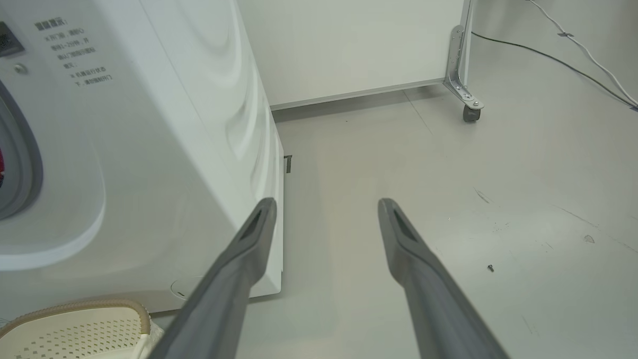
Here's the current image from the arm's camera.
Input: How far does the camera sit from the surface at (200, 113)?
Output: ~28.7 cm
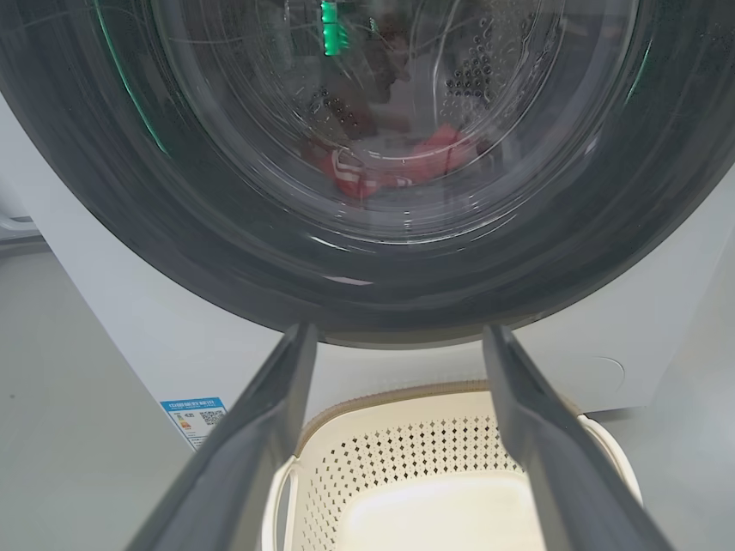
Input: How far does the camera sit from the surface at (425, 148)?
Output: ~37.6 cm
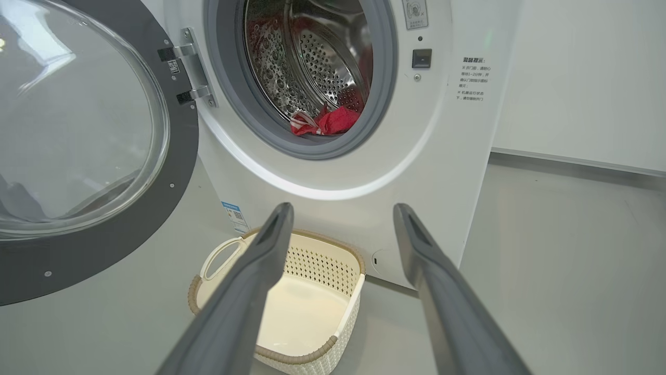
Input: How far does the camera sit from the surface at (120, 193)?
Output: ~39.9 cm
